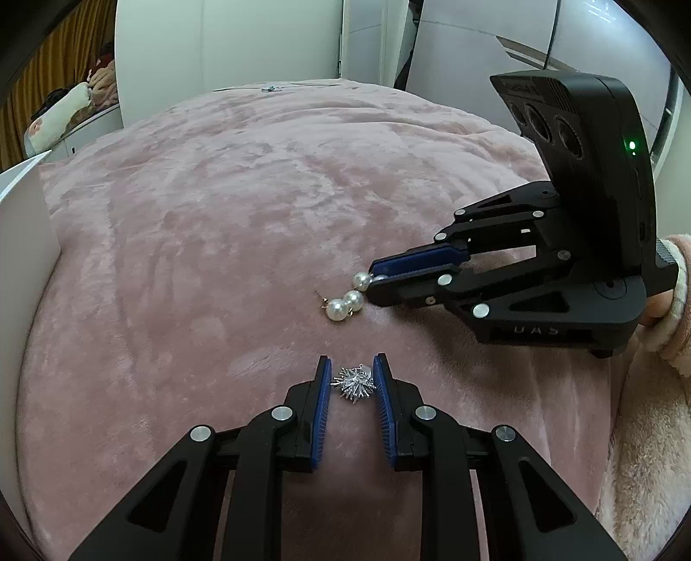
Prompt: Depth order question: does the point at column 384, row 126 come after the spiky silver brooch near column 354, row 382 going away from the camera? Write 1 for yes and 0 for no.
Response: 1

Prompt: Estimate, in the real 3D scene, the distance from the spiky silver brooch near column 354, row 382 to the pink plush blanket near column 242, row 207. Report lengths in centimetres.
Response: Around 14.9 centimetres.

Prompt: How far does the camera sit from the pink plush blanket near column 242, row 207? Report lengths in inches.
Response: Around 7.1 inches.

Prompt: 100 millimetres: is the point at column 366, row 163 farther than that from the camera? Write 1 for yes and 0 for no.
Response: 1

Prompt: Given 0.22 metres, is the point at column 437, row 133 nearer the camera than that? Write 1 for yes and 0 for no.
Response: 0

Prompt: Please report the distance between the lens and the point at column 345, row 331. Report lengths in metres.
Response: Around 0.135 metres.

